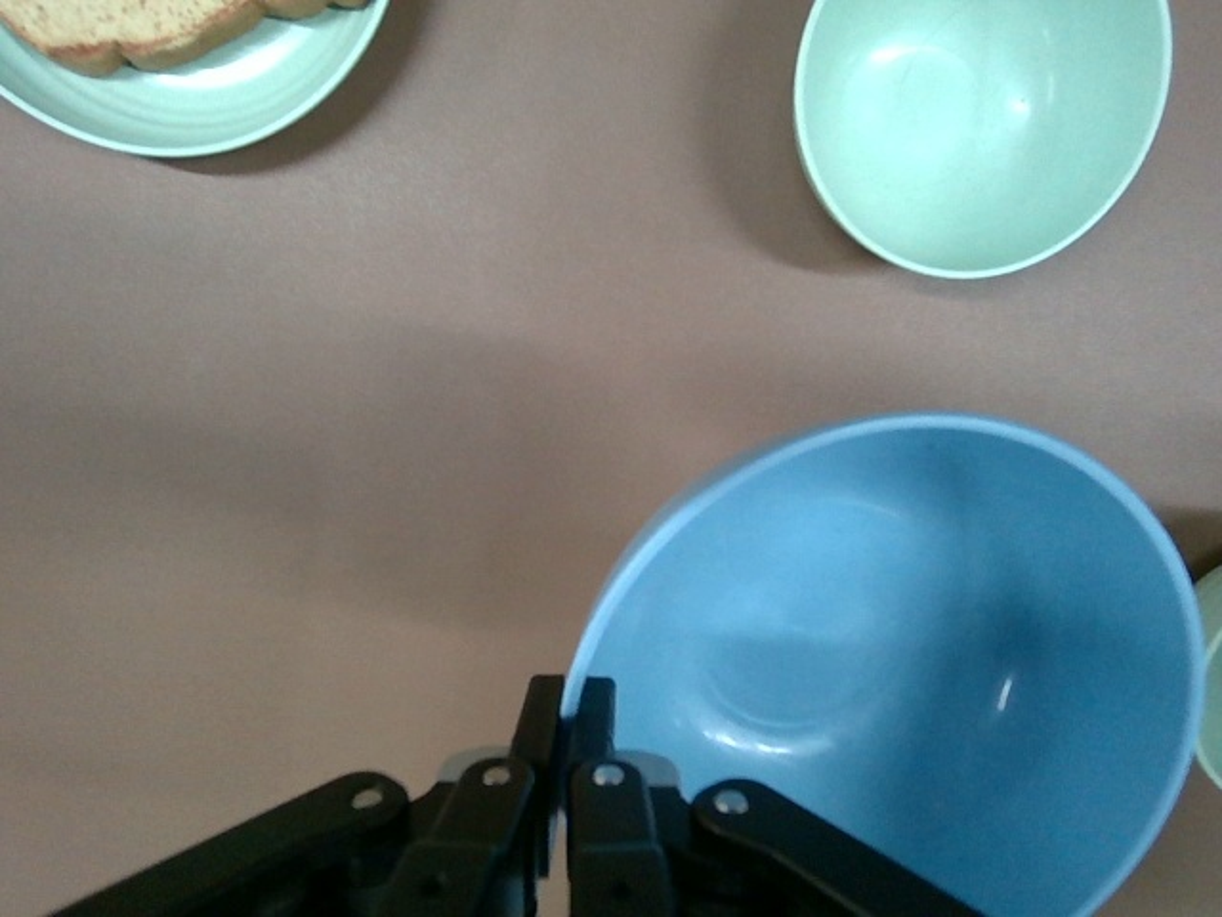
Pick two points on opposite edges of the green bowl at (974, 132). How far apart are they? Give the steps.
True span ≈ 13.1 cm
Opposite edges: (797, 138), (1152, 138)
Span in pixels = 1152 - 797 = 355 px
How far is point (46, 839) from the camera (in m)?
0.396
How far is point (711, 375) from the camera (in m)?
0.341
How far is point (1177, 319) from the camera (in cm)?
33.7
